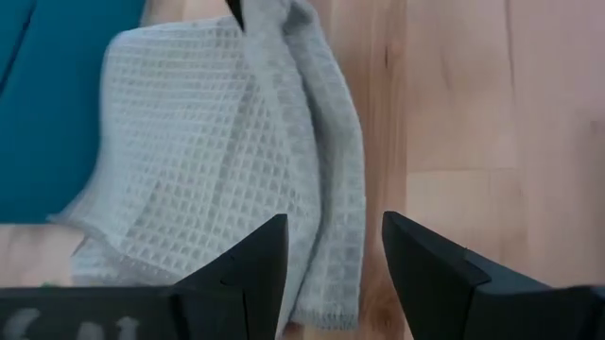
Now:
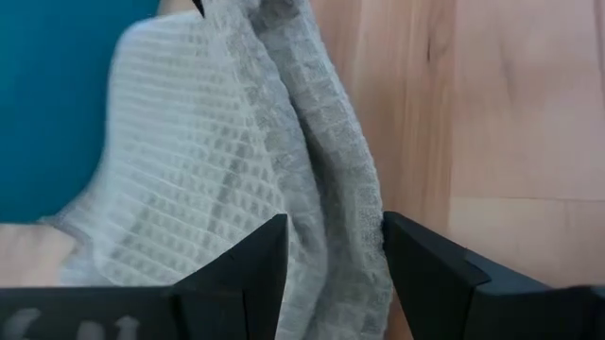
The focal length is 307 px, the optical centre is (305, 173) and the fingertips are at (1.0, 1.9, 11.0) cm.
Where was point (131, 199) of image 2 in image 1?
[137, 187]
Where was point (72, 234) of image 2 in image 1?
[80, 228]
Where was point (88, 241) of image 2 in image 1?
[97, 230]
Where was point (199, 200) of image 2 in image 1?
[202, 182]
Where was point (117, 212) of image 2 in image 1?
[126, 199]
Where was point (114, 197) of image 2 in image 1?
[119, 189]
